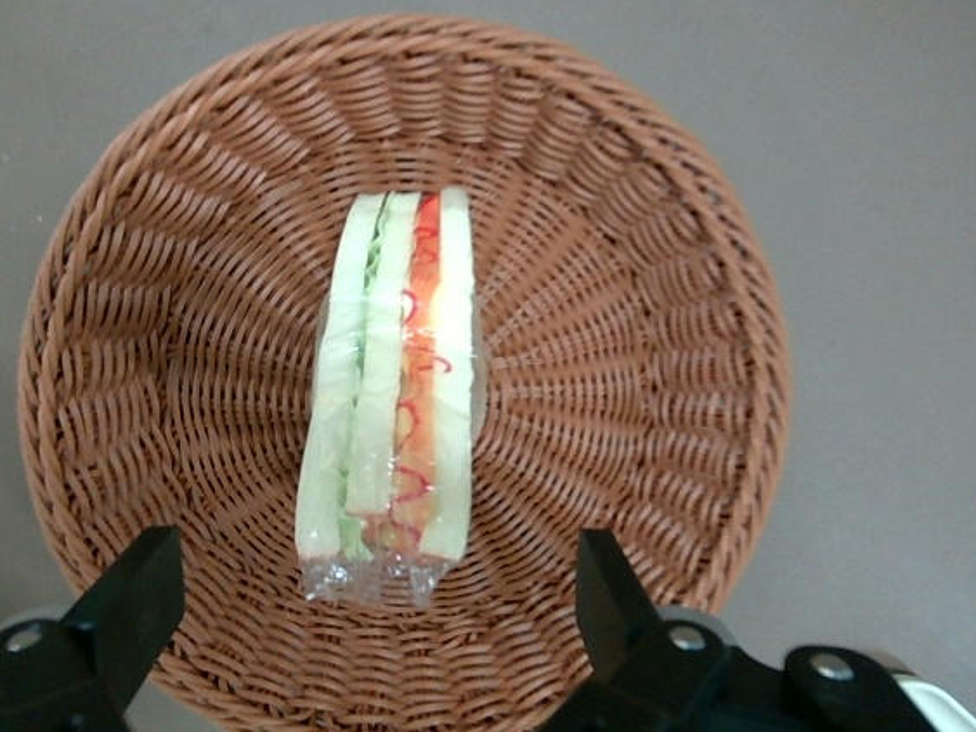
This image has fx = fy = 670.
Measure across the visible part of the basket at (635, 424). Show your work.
Real size ≈ 28.8 cm
Edge pixels: (19, 372), (786, 372)
Size in the image = 786 − 19 = 767 px
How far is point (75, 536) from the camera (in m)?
0.251
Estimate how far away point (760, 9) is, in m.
0.303
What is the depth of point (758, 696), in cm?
9.8
